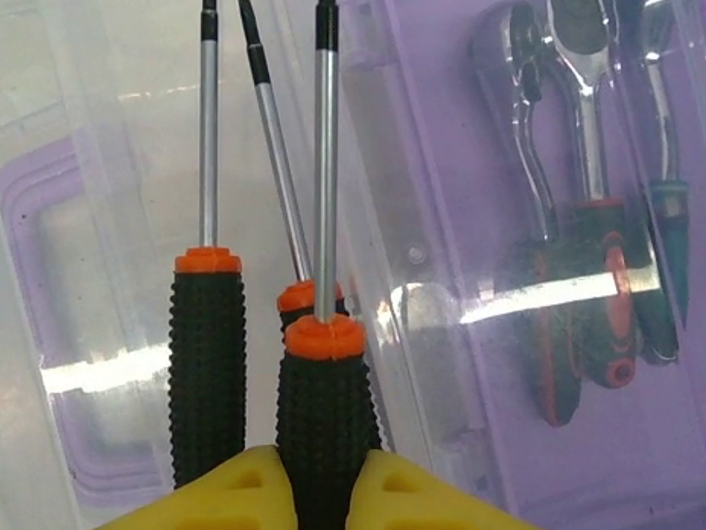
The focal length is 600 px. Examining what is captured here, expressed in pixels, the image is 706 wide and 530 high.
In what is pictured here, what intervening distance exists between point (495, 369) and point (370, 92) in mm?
112

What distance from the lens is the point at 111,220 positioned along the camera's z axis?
20.8 cm

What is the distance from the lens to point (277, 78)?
0.709ft

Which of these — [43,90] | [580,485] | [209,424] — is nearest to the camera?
[209,424]

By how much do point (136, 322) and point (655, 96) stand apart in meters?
0.21

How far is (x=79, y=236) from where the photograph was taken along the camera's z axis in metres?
0.21

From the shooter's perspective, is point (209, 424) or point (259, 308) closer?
point (209, 424)

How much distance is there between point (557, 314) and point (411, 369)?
57 mm

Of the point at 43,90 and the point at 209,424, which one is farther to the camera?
the point at 43,90

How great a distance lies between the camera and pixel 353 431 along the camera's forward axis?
0.265 feet

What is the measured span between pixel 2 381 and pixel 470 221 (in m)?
0.18

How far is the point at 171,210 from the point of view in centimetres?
21.1

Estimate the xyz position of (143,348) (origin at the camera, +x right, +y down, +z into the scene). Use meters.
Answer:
(-0.075, 0.030, 0.210)

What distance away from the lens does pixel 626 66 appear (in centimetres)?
22.0

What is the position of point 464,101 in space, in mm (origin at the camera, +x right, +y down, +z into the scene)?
(41, -60, 222)

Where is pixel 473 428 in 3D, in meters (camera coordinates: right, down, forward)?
(0.045, 0.061, 0.224)

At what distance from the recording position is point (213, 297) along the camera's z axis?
92 millimetres

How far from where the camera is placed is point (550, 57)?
217 mm

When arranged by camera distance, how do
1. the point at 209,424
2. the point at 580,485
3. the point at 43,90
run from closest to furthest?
the point at 209,424
the point at 43,90
the point at 580,485

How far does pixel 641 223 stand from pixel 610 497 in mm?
104

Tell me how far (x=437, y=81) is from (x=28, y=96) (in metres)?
0.15

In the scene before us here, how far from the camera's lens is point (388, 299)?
8.68 inches
